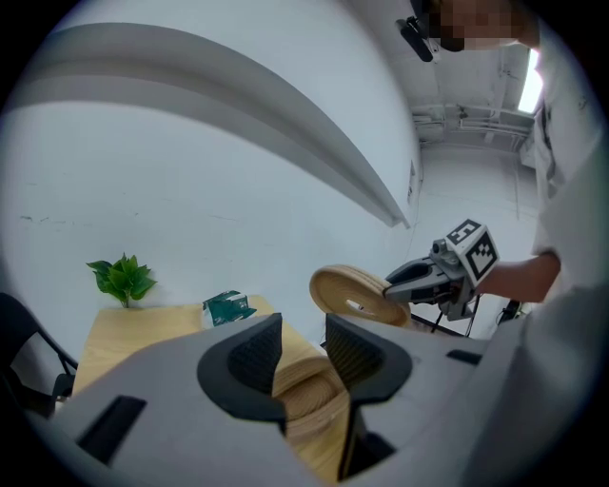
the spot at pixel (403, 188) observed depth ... 1.334 m
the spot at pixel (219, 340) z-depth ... 0.064 m
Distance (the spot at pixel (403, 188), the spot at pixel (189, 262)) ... 1.849 m
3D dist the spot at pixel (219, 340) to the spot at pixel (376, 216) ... 1.486 m
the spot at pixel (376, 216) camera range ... 1.312 m
